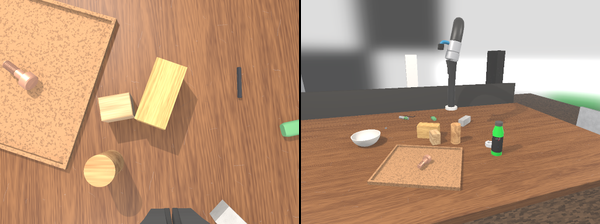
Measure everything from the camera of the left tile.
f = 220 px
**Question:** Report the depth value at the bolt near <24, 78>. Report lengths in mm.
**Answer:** Approximately 381 mm.

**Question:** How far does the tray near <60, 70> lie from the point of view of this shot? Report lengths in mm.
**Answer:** The tray near <60, 70> sits about 412 mm away.

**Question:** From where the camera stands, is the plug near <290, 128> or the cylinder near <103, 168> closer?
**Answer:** I'd say the cylinder.

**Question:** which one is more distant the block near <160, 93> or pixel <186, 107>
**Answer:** It's pixel <186, 107>.

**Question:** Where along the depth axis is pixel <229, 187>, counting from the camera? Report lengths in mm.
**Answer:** It's roughly 389 mm from the lens.

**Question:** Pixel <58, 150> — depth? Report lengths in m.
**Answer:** Pixel <58, 150> sits about 0.398 m away.

